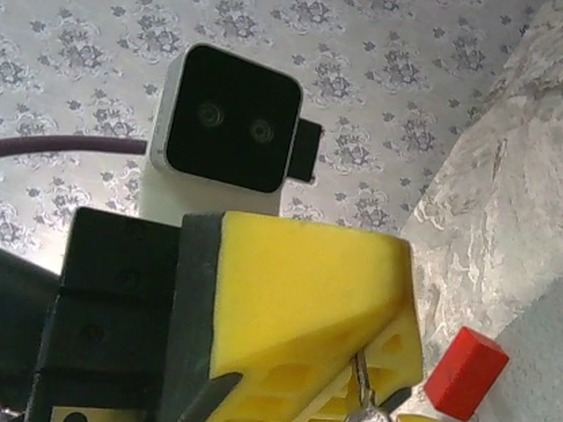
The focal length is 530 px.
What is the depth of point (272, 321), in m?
0.100
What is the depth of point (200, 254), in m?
0.120
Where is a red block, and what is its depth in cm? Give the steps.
Location: (475, 359)
Endpoints: (439, 411), (488, 338)
Apparent size = sqrt((488 - 439)^2 + (411 - 338)^2) = 88 px
Real size ≈ 6.4 cm
Distance = focal length * real size / apparent size = 530 * 6.4 / 88 = 38.5 cm
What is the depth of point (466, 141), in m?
0.609
